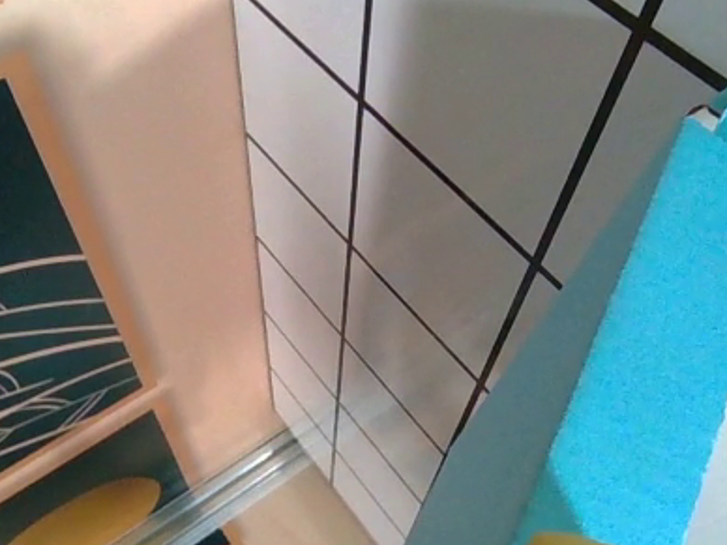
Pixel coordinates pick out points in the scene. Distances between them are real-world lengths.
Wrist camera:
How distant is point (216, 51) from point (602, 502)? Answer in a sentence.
In the real scene, point (602, 502) and point (216, 51) are separated by 12.6 inches, point to point.

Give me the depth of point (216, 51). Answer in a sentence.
From the viewpoint of this photo, point (216, 51) is 14.7 inches away.

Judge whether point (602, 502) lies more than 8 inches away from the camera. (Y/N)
N

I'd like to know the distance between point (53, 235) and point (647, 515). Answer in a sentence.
The real-world distance between point (53, 235) and point (647, 515) is approximately 13.9 inches.

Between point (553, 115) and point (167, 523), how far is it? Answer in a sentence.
The Euclidean distance from point (167, 523) to point (553, 115) measures 26.7 inches.

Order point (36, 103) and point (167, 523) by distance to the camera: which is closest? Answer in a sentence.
Weighing point (36, 103) against point (167, 523) for camera distance, the nearer is point (36, 103).

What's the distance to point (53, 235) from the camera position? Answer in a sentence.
As far as I can tell, point (53, 235) is 15.3 inches from the camera.

